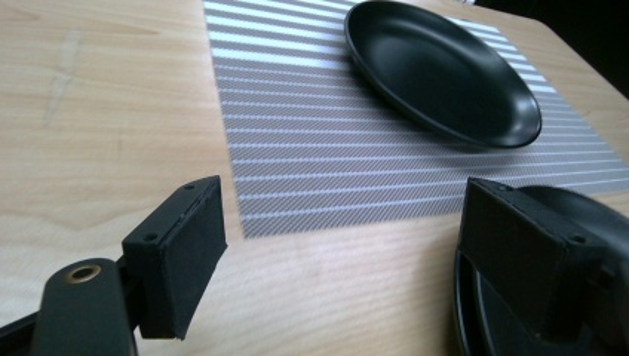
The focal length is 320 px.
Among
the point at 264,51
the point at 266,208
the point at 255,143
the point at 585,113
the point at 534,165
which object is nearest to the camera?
the point at 266,208

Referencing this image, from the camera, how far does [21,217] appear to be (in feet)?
0.473

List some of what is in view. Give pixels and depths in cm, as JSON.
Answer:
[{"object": "striped grey placemat", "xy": [312, 149], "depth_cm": 22.6}, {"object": "black plate", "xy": [445, 67], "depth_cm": 35.1}]

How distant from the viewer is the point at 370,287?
0.181m

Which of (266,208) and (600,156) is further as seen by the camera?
(600,156)

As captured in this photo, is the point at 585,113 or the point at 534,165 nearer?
the point at 534,165

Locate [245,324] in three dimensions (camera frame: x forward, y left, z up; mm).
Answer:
(150, 32, -68)

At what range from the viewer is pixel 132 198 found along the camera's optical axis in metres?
0.165

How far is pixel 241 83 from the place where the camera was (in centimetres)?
24.0

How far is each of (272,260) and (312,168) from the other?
0.232 feet

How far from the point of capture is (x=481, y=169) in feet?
0.911

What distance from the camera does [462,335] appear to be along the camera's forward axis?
0.153 metres

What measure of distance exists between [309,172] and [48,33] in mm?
192

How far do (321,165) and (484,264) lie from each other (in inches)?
5.65

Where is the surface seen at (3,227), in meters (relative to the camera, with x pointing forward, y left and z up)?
(0.140, 0.136, -0.022)

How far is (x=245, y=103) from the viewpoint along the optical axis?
23.0 centimetres

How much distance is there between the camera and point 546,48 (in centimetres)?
52.4

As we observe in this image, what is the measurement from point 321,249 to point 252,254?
1.53 inches
